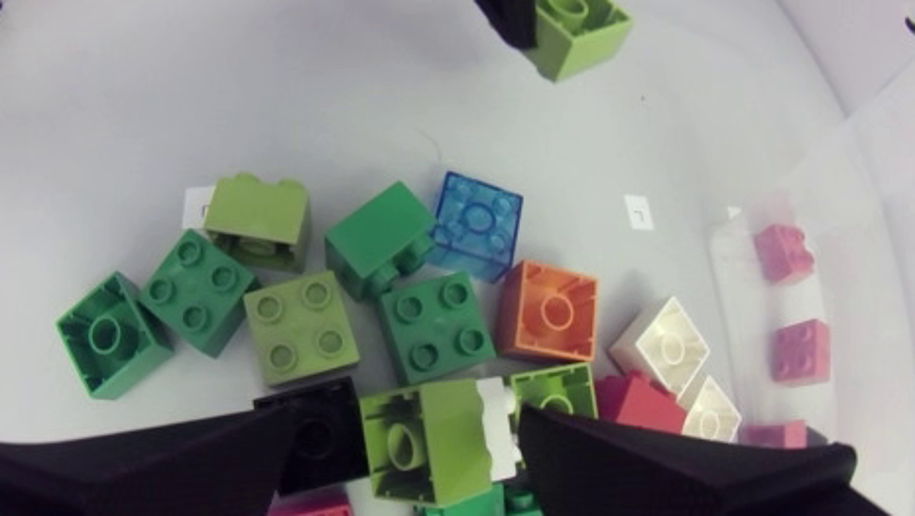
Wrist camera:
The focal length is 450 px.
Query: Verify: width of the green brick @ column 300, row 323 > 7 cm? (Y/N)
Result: N.
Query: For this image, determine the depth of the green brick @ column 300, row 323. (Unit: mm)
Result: Somewhere near 140 mm.
